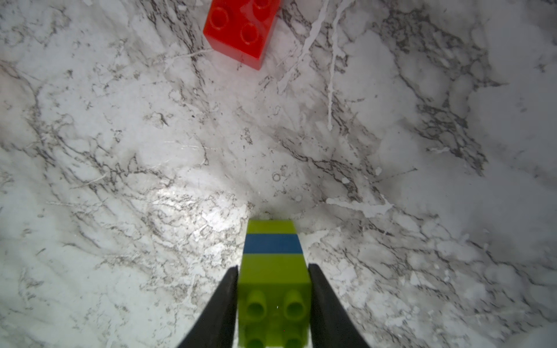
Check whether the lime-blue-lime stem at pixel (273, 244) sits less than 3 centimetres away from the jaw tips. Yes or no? Yes
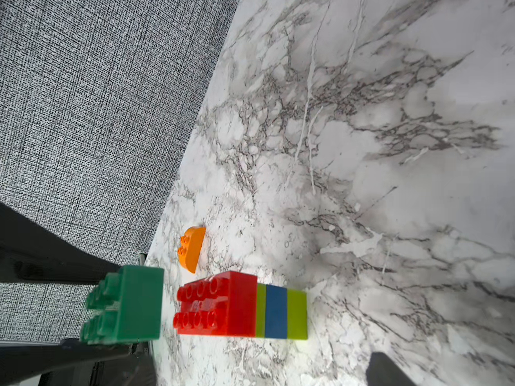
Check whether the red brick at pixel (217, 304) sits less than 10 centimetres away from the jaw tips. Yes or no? Yes
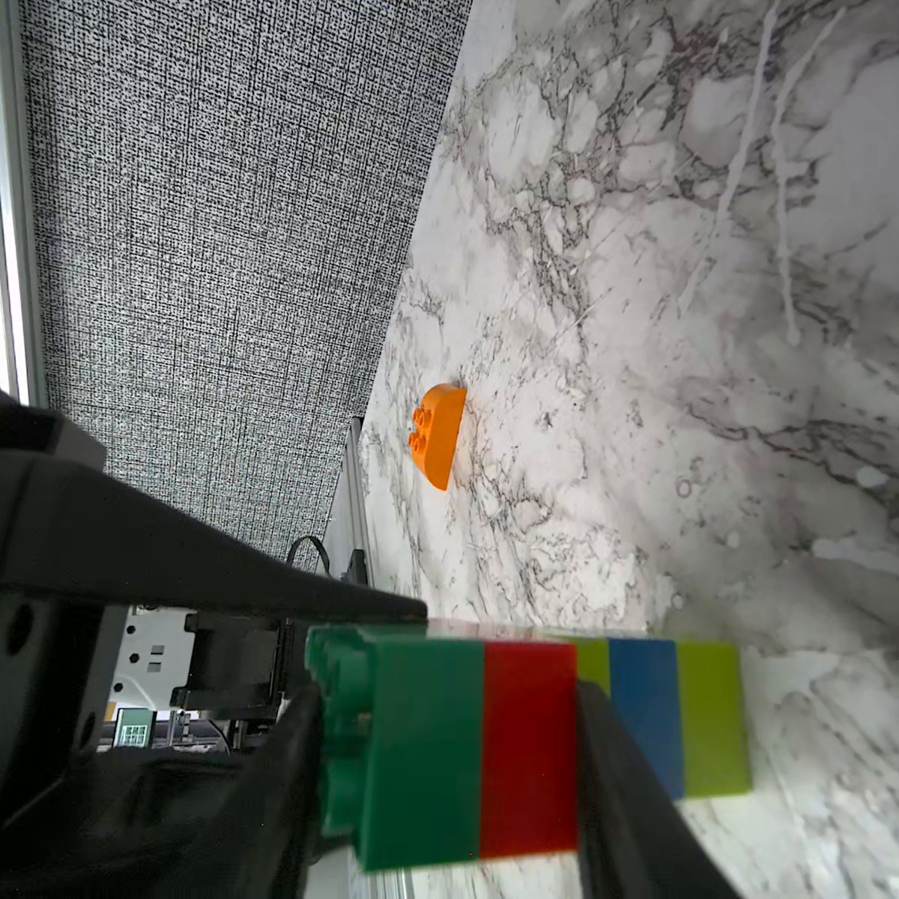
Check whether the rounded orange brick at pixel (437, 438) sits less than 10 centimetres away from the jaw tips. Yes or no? No
